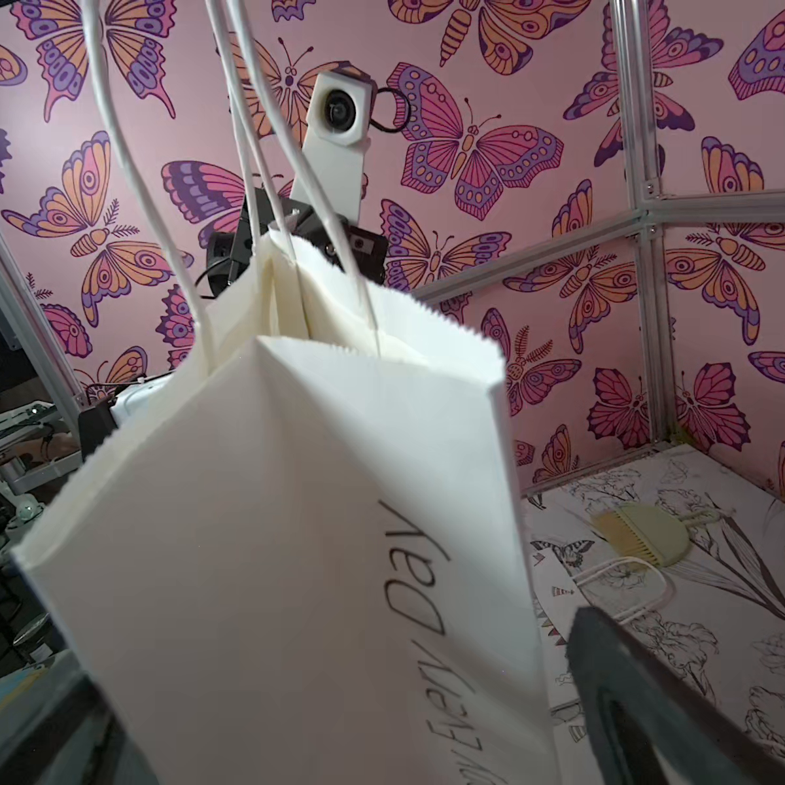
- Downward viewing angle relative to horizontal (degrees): 22 deg
